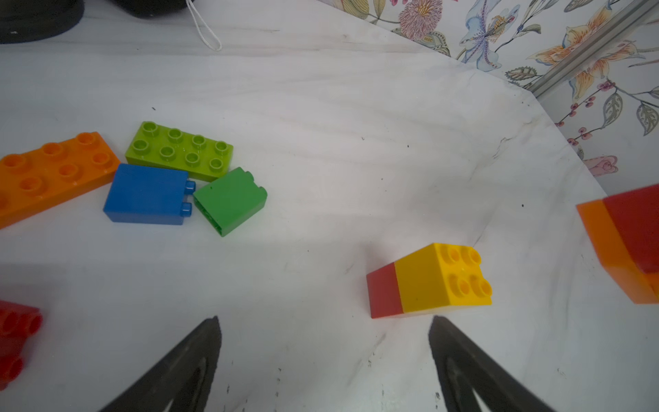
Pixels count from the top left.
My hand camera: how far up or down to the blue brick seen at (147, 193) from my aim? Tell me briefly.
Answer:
Should be 1.1 inches up.
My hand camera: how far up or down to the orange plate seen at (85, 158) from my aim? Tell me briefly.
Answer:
Should be 1.8 inches up.
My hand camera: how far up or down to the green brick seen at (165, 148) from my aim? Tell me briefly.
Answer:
Should be 1.8 inches up.
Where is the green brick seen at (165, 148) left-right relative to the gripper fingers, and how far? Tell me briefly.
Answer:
4.4 inches left, more or less.
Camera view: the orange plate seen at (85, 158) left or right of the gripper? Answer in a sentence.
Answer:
It's left for the orange plate seen at (85, 158).
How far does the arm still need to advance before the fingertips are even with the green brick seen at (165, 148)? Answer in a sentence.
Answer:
It's 3.9 inches.
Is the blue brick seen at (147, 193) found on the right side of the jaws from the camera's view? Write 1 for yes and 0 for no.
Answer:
0
